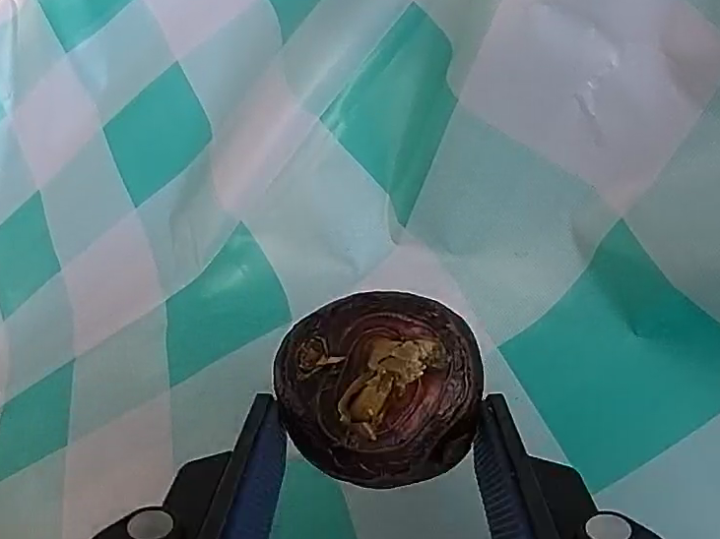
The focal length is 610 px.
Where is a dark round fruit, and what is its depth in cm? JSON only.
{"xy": [377, 382], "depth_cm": 10.7}
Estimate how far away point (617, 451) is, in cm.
13.6
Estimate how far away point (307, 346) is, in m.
0.116
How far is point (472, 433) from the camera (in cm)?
11.1
